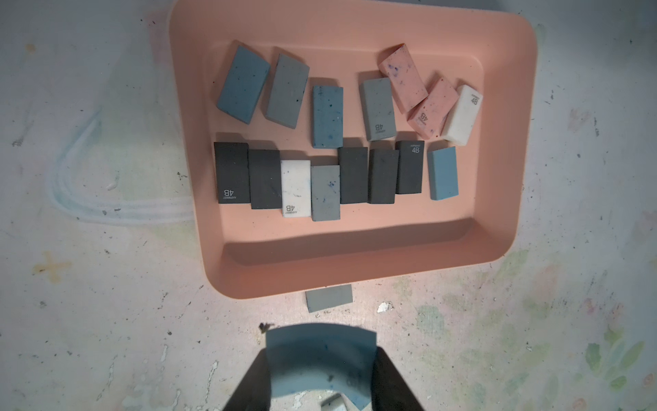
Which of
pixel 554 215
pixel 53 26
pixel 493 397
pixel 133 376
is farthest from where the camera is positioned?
pixel 493 397

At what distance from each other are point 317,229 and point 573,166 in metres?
0.31

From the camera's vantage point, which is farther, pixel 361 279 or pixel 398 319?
pixel 398 319

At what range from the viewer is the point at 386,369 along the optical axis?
7.8 cm

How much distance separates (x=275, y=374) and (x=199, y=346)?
0.523 feet

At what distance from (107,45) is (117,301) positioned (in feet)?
0.59

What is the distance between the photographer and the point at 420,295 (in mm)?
251

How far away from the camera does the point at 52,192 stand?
167 millimetres

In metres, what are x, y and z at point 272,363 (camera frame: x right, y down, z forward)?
(-0.019, 0.052, 0.089)

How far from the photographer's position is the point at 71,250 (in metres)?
0.18

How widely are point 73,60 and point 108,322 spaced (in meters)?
0.18

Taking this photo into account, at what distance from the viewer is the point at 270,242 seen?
0.673 feet

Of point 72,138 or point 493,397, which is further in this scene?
point 493,397

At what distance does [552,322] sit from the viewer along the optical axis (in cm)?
30.4

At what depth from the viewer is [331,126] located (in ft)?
0.61

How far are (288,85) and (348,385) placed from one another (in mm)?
183

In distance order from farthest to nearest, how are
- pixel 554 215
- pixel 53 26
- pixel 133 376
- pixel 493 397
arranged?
pixel 493 397 → pixel 554 215 → pixel 133 376 → pixel 53 26

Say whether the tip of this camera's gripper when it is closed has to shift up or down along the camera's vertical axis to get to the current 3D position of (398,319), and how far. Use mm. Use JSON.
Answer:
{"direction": "down", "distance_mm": 51}

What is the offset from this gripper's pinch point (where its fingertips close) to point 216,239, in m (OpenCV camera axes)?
(-0.084, -0.036, 0.089)

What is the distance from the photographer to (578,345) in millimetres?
324

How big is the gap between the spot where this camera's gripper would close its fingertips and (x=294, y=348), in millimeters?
12

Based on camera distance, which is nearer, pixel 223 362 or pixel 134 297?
pixel 134 297

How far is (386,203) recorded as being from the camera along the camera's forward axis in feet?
0.72

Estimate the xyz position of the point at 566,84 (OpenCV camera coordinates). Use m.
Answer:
(0.260, -0.135, 0.243)

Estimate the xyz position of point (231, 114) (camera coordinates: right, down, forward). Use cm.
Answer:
(-6.7, -7.4, 17.3)

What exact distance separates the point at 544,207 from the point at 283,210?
0.986 feet

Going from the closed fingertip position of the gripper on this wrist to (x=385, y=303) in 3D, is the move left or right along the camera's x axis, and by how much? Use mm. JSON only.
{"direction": "right", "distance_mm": 69}
